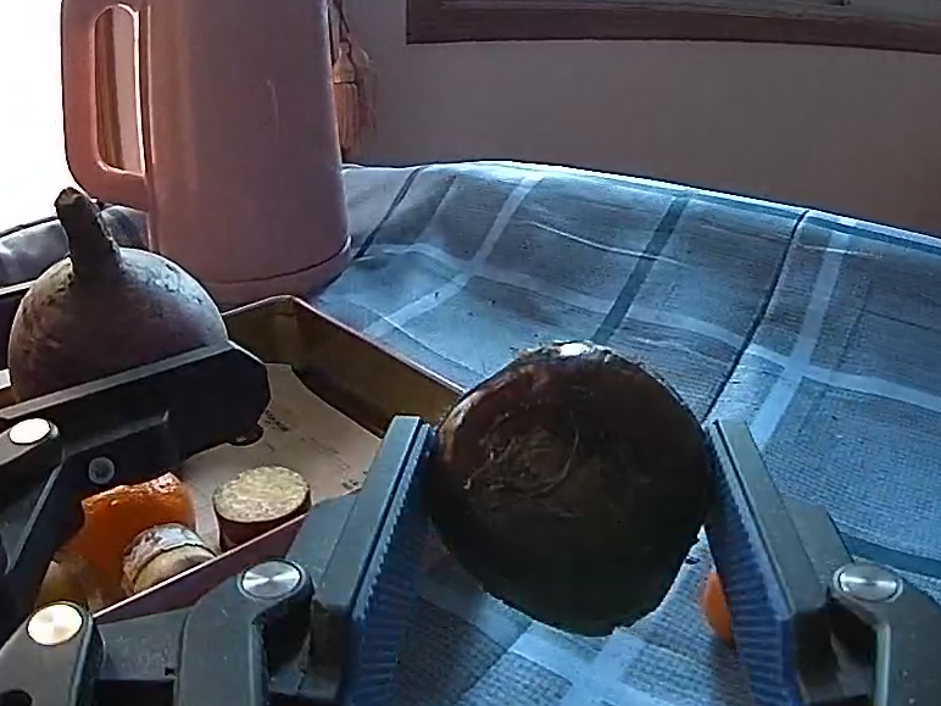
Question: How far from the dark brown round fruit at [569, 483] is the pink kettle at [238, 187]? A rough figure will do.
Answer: 0.39 m

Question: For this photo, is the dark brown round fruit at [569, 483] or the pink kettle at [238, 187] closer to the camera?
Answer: The dark brown round fruit

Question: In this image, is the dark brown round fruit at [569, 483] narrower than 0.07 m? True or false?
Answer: True

